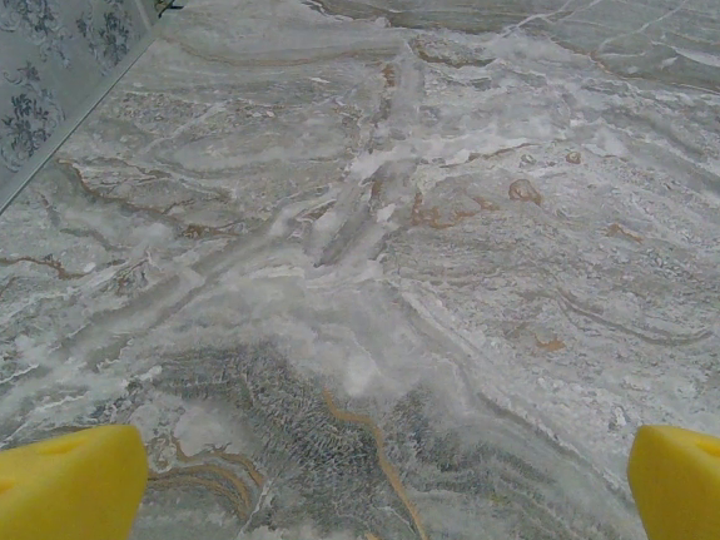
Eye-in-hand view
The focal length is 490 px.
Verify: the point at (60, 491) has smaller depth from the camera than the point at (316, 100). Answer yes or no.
yes
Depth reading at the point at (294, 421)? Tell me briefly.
It's 15cm away.
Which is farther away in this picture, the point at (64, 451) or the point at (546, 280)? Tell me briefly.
The point at (546, 280) lies farther out.
